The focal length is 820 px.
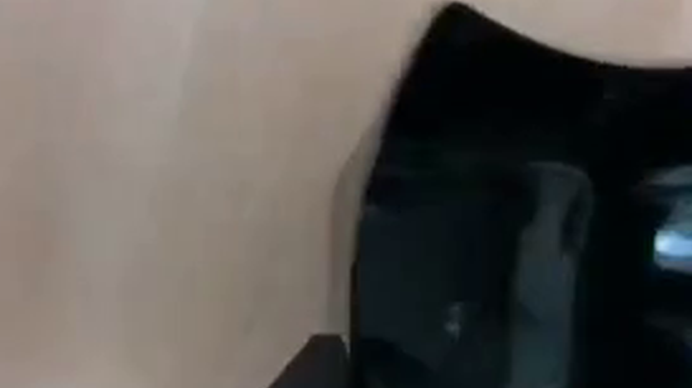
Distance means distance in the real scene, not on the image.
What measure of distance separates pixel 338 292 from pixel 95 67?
5.5 cm

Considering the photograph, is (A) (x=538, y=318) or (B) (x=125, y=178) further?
(A) (x=538, y=318)

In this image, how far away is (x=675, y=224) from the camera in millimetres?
154

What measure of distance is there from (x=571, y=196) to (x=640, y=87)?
0.02 meters

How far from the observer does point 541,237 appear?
0.15 meters

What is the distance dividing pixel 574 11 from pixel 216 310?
0.08 metres

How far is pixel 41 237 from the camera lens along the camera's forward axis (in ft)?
0.38

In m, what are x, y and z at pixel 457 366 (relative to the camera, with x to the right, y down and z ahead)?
(0.019, 0.030, 0.143)

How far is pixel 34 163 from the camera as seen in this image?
0.12 meters

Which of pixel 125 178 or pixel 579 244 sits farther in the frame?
pixel 579 244

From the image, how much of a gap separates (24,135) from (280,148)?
0.04 meters

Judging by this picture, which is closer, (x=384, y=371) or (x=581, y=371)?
(x=384, y=371)

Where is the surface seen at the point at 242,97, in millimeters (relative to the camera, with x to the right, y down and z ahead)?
(-16, -15, 128)

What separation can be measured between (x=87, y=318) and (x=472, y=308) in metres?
0.07

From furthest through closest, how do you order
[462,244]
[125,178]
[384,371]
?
1. [462,244]
2. [125,178]
3. [384,371]

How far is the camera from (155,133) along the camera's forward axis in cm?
12.3

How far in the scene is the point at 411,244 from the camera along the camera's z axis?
0.14 metres

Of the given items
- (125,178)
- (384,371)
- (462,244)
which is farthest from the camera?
(462,244)

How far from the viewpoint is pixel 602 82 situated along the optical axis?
0.15 metres

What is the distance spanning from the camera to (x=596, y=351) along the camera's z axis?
0.15 m

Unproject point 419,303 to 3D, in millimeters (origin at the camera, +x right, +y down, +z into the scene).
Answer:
(12, 19, 141)

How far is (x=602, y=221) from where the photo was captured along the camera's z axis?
0.15 m

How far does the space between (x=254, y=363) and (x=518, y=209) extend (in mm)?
53
